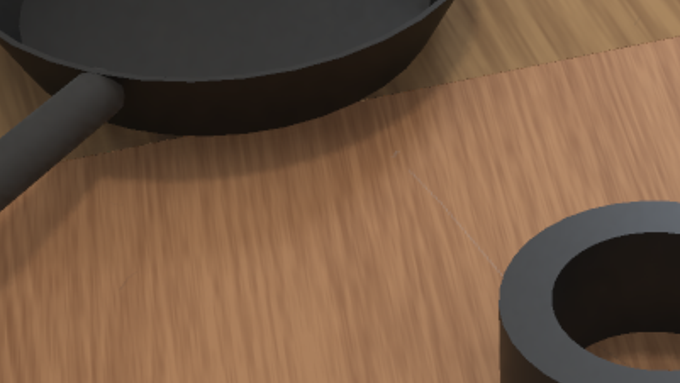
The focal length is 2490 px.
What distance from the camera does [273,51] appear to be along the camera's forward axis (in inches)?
42.94

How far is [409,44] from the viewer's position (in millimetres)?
1050

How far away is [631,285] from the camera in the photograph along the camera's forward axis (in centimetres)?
92.2

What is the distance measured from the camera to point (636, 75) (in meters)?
1.070

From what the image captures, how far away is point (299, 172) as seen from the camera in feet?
3.370

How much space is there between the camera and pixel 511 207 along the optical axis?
1001mm

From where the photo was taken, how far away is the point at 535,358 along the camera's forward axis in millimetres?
856
